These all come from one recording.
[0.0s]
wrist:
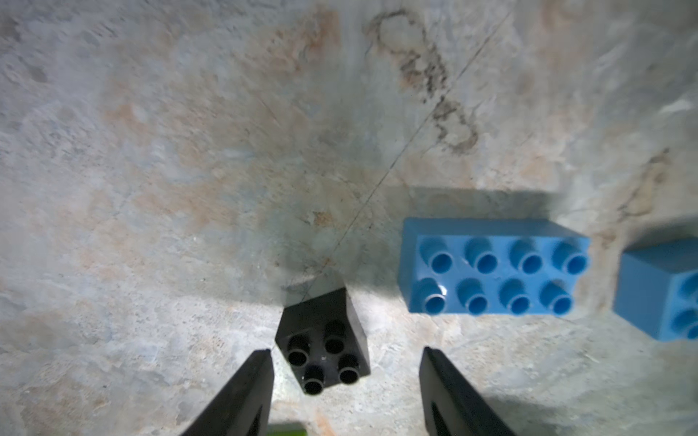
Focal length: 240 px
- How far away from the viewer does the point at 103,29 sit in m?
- about 0.082 m
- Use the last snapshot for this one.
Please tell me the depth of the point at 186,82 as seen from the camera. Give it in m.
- about 0.088 m
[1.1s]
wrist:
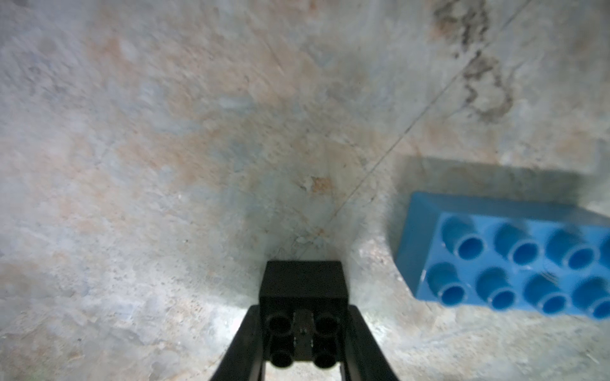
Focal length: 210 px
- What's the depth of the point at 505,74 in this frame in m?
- about 0.069 m
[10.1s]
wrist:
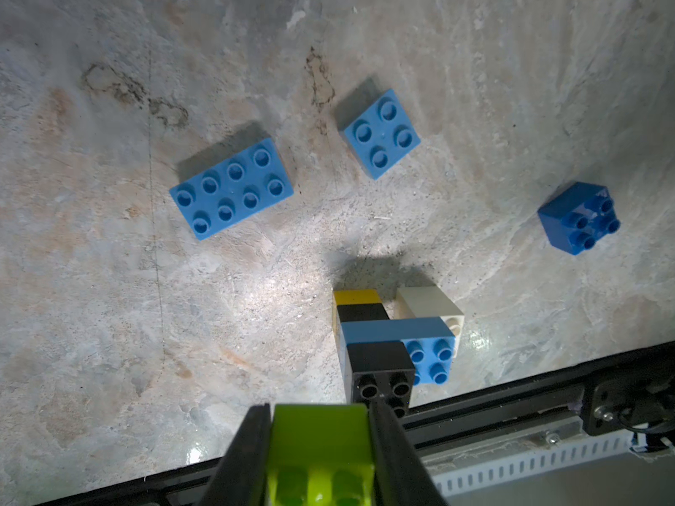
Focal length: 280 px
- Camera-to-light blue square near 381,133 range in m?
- about 0.158 m
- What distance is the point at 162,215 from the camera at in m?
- about 0.174 m
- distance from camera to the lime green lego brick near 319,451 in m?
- about 0.073 m
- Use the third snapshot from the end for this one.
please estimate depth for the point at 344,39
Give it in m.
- about 0.084 m
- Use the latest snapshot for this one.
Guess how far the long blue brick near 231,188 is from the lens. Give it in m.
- about 0.157 m
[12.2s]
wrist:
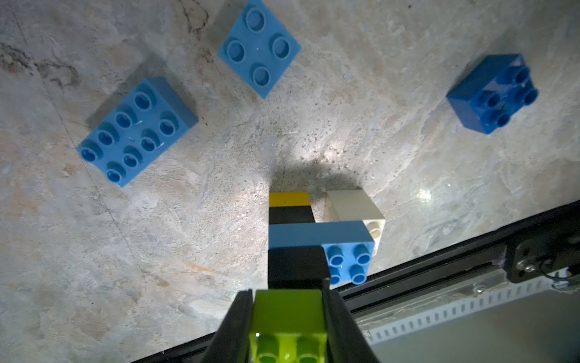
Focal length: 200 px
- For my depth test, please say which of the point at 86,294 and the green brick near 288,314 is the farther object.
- the point at 86,294
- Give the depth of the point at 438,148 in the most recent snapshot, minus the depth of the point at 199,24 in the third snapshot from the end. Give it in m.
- 0.091 m
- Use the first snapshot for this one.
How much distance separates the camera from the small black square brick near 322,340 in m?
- about 0.099 m
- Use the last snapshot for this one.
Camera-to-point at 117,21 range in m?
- about 0.111 m
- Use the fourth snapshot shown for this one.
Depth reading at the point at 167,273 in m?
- about 0.199 m
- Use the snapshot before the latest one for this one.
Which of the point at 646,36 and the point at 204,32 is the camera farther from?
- the point at 646,36
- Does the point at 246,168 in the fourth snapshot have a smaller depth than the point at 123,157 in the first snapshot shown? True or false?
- false
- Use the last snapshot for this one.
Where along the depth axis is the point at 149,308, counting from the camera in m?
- about 0.222 m
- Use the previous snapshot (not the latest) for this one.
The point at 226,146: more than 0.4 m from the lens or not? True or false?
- false
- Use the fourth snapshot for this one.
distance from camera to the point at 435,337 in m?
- about 0.285 m
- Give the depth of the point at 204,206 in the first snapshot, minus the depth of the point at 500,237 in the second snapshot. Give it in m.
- 0.037 m
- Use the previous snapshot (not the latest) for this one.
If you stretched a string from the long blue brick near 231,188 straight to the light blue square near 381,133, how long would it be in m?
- about 0.088 m
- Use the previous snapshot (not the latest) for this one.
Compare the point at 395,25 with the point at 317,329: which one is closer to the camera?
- the point at 395,25
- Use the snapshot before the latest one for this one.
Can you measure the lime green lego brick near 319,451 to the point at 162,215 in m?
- about 0.164 m
